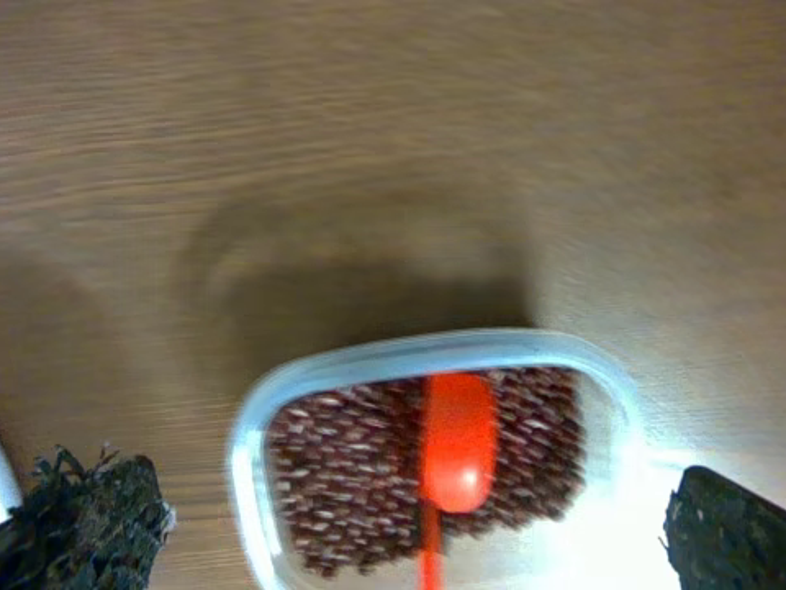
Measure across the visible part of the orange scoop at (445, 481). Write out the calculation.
Physical span: about 2.7 cm
Endpoints: (421, 481), (490, 481)
Span in pixels = 490 - 421 = 69 px
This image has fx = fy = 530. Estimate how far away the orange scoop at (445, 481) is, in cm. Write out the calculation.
Distance from the camera = focal length * physical span / span in pixels = 530 * 2.7 / 69 = 20.7 cm
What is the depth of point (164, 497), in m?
0.284
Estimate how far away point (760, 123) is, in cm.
25.0
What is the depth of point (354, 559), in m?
0.229
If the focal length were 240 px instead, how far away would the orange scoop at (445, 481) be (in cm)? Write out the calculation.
Distance from the camera = focal length * physical span / span in pixels = 240 * 2.7 / 69 = 9.4 cm
